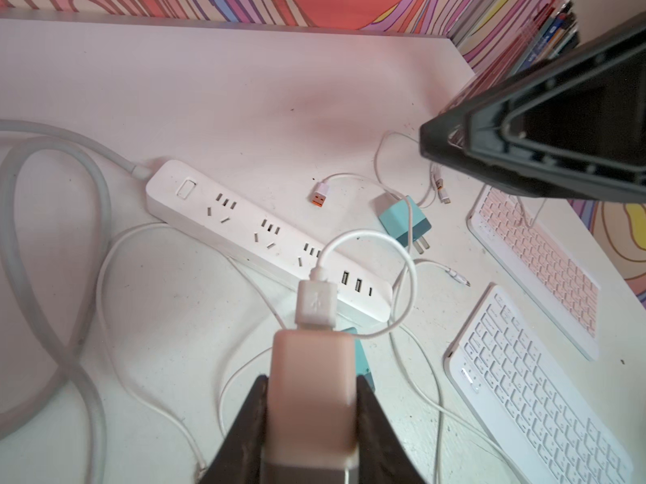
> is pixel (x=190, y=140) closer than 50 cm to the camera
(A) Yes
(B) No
(A)
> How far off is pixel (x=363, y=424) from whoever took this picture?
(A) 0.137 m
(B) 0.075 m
(B)
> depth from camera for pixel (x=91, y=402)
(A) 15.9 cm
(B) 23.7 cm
(A)
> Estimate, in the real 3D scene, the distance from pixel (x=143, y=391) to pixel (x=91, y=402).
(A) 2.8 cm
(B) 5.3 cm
(A)
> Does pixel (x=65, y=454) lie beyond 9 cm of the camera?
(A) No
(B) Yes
(B)
